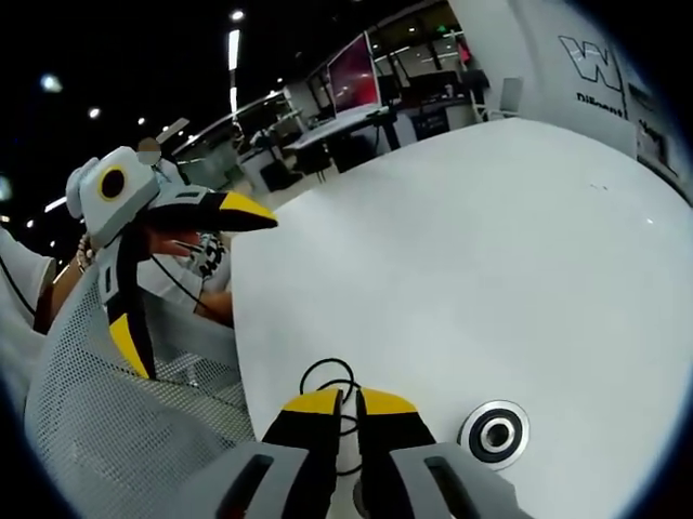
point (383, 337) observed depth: 7 inches
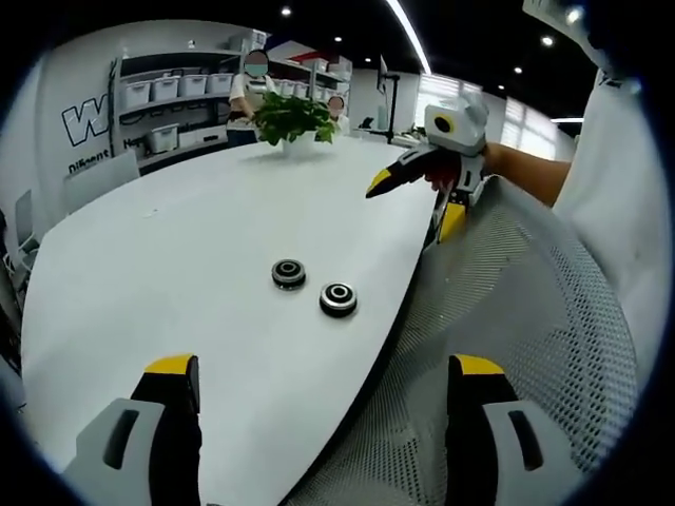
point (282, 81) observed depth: 94 inches
